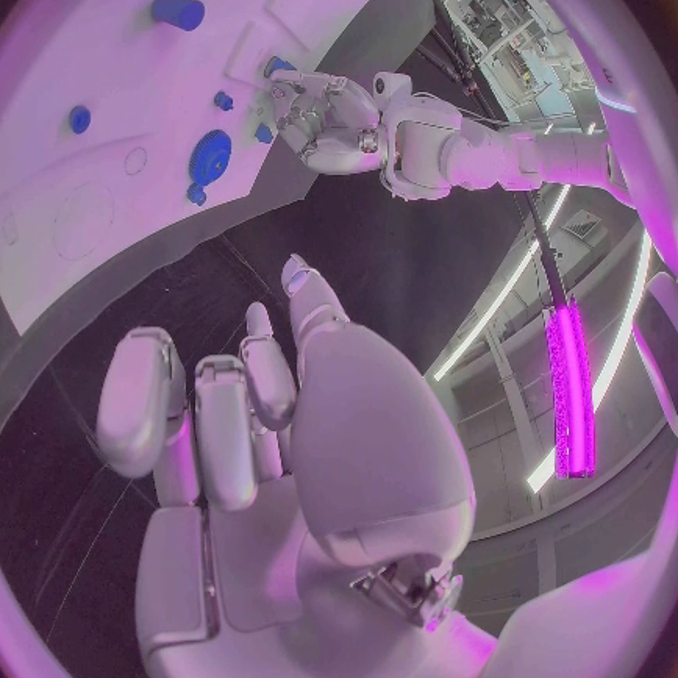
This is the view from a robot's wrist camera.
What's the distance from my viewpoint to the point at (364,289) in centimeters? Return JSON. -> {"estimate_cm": 114.8}
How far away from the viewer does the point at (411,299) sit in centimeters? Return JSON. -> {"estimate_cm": 118.2}
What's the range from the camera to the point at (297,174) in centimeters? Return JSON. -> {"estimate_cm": 51.1}
